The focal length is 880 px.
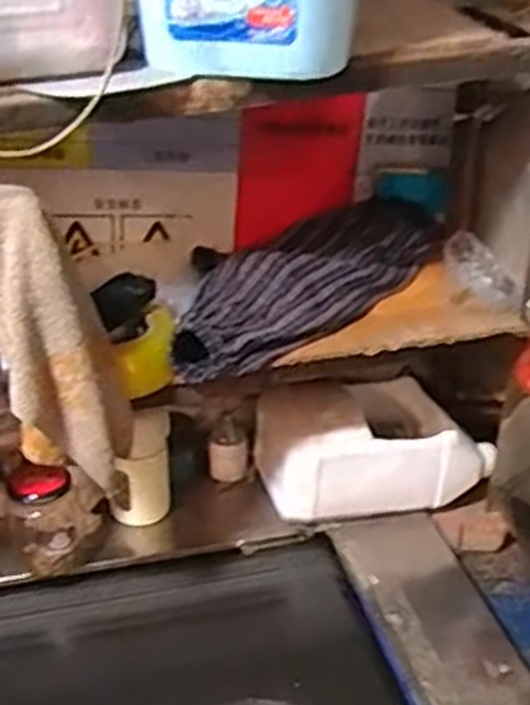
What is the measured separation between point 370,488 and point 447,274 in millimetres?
282

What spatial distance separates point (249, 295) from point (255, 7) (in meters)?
0.315

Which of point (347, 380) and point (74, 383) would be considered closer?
point (74, 383)

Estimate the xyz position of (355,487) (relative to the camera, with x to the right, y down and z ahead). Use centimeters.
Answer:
(11.0, 16.5, 106.3)

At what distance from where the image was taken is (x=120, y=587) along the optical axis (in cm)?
102.0

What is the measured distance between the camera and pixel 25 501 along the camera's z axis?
956 mm

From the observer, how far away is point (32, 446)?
82.0cm

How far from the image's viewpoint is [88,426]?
0.787 metres

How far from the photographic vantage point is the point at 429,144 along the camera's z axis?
43.92 inches

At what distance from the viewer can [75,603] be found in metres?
0.998

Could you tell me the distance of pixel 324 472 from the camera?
1032 millimetres

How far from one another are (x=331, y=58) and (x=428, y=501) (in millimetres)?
575

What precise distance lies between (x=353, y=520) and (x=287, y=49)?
0.592m

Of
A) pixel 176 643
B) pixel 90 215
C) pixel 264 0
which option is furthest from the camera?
pixel 90 215

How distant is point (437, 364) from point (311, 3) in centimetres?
65.2

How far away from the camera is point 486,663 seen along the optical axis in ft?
2.964

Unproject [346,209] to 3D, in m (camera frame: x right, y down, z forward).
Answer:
(0.095, -0.166, 1.039)

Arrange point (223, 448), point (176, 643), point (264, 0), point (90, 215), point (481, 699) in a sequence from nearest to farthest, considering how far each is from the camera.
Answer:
point (264, 0), point (481, 699), point (176, 643), point (90, 215), point (223, 448)

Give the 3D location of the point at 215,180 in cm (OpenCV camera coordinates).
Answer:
(-5.9, -20.5, 107.3)

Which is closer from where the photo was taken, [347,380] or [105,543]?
[105,543]

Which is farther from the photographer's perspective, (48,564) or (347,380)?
(347,380)

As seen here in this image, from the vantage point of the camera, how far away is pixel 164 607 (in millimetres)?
993

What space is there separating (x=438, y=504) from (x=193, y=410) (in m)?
0.349
